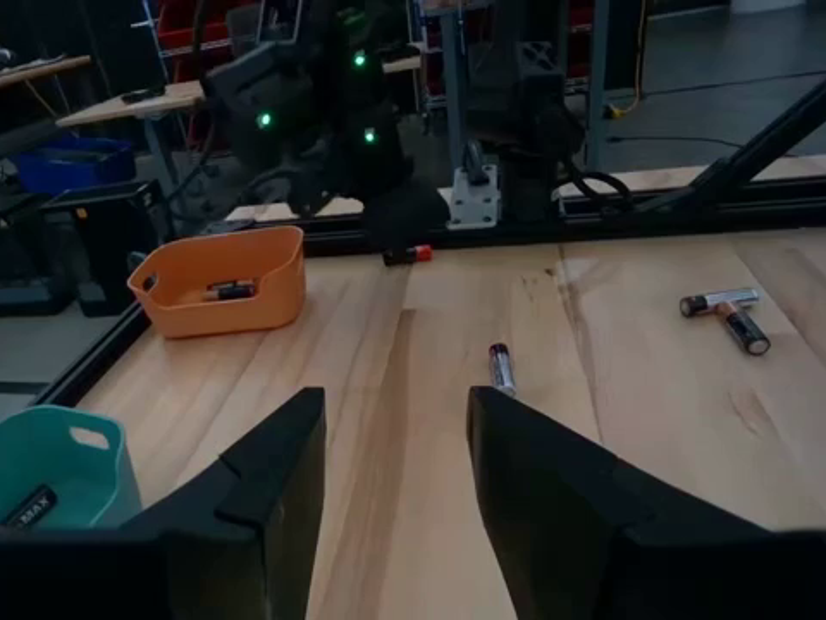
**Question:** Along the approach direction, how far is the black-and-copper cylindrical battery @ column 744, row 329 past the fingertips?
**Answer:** 9.7 in.

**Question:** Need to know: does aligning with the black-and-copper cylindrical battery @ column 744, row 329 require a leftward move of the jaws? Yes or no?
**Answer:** No.

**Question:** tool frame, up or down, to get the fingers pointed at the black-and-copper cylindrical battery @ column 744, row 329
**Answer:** Down.

